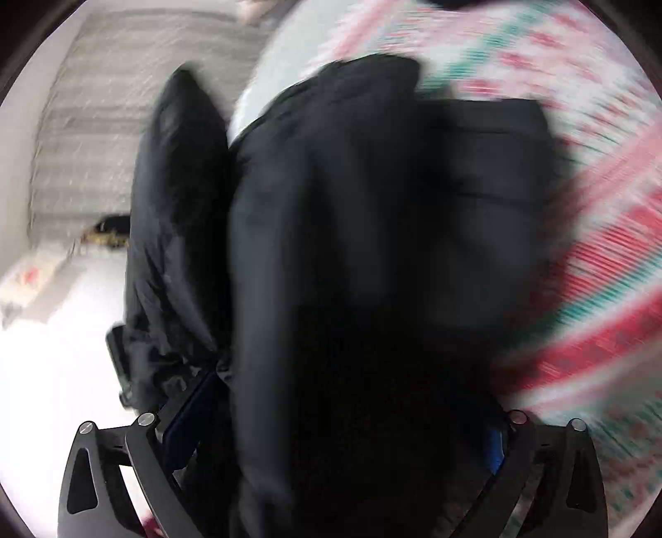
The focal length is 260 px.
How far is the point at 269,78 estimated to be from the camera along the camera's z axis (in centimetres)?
45.0

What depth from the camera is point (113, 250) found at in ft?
5.710

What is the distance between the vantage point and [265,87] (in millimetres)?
458
